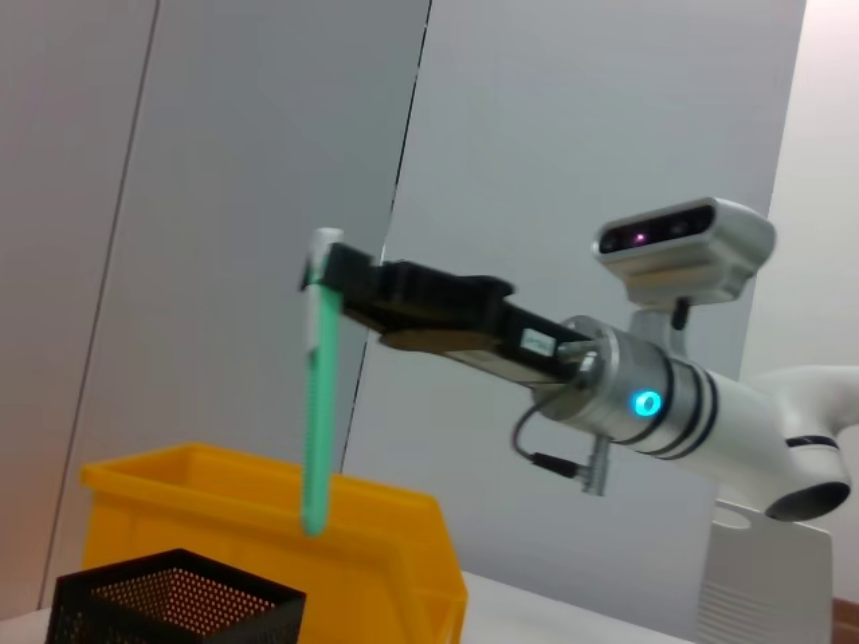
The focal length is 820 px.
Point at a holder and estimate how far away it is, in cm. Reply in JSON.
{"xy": [173, 604], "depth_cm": 37.9}
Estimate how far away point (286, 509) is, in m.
0.573
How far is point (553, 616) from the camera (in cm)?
75.7
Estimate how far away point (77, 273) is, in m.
0.536
